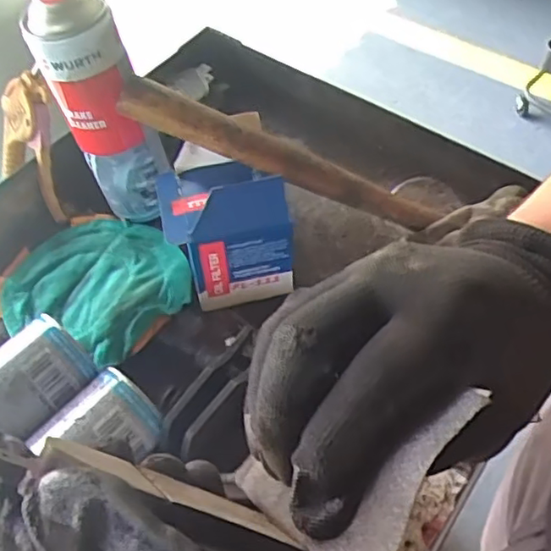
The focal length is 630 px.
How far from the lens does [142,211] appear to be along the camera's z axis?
0.57 m

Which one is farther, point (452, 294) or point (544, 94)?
point (544, 94)

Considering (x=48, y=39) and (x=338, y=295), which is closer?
(x=338, y=295)

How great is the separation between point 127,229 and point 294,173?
0.554 ft

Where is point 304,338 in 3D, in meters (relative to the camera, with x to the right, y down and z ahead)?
(0.009, 0.020, 0.201)

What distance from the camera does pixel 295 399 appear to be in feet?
0.67

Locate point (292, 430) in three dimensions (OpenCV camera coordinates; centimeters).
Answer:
(0.5, 5.0, 20.5)

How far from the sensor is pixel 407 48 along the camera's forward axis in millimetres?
1996

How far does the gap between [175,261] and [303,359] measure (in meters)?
0.35

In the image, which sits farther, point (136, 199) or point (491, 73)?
point (491, 73)

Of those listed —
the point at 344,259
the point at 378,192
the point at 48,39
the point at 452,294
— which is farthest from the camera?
the point at 344,259

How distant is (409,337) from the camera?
0.20 metres

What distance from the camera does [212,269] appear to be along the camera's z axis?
1.594 ft

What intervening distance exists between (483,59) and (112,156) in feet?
5.64

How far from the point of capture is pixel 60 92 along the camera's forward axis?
0.46m

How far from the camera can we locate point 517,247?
25.7cm

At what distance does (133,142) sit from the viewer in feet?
1.65

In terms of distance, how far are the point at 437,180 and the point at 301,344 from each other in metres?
0.43

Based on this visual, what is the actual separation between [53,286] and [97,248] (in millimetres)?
51

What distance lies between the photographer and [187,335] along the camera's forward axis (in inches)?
19.92

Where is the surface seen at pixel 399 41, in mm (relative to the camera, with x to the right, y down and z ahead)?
(399, -750, 2021)

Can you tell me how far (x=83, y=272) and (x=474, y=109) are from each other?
1.52 meters

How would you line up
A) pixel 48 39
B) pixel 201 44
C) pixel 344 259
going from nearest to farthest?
1. pixel 48 39
2. pixel 344 259
3. pixel 201 44
